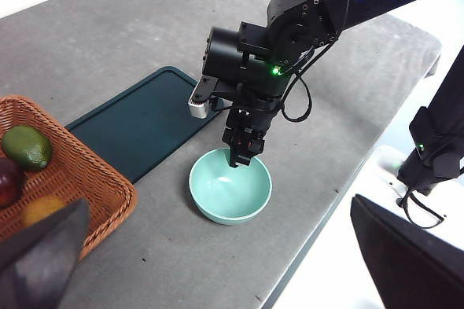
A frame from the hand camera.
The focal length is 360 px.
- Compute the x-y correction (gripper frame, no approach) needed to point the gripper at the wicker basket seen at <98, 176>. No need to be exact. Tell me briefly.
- Go 17 centimetres left and 18 centimetres down.
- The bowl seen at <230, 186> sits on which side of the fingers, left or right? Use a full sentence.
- Aligning the TCP with the bowl seen at <230, 186> requires a shift to the right.
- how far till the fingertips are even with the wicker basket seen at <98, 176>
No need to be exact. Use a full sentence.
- The approach-axis offset between the TCP and the wicker basket seen at <98, 176> is 34 centimetres.
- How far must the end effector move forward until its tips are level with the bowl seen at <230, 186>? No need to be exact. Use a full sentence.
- In the gripper's forward direction, the gap from the tips to the bowl seen at <230, 186> measures 39 centimetres.
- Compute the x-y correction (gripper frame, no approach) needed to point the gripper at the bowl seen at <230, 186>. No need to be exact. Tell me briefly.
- Shift 1 centimetre right and 22 centimetres down.
